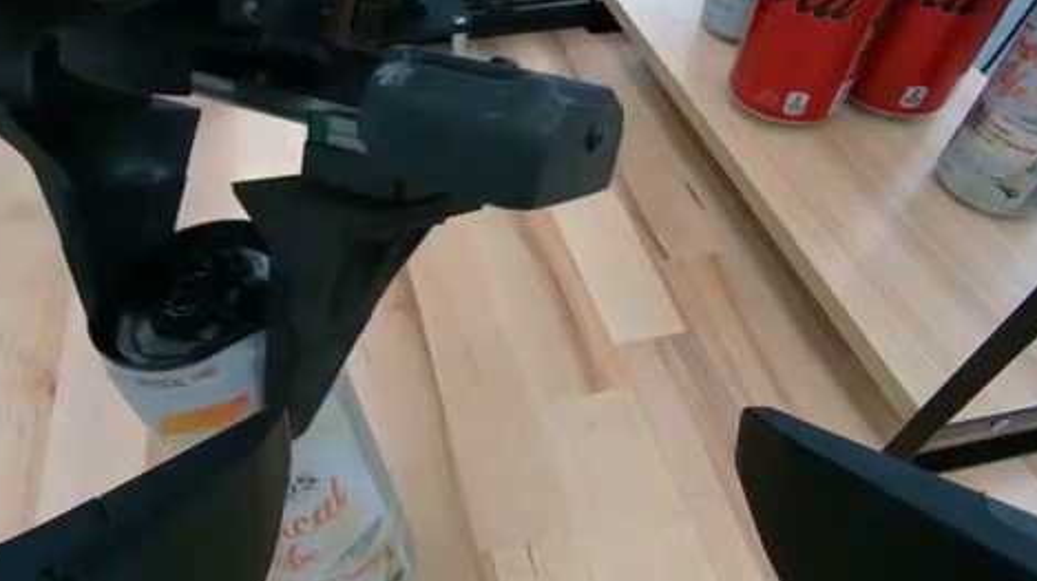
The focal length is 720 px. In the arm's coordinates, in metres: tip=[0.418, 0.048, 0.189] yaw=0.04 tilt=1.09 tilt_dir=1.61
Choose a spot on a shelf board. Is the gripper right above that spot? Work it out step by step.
Shelf board: at (918, 270)
Going straight down, the gripper lands: below the image
Error right in the image: about 0.214 m
Error up in the image: about 0.185 m
Image right, in the arm's axes = (cos(yaw), sin(yaw)) = (cos(0.04), sin(0.04)) = (0.999, 0.040)
Image up, in the arm's axes = (-sin(yaw), cos(yaw)) = (-0.040, 0.999)
Move = error right * image right + error up * image up = 0.214 * (0.999, 0.040) + 0.185 * (-0.040, 0.999) = (0.206, 0.193) m
Target = tip + move = (0.418, 0.048) + (0.206, 0.193) = (0.624, 0.241) m
Length of the move = sqrt(0.206^2 + 0.193^2) = 0.282 m
Lined up (within 0.02 m)? 0.282 >= 0.02, so no
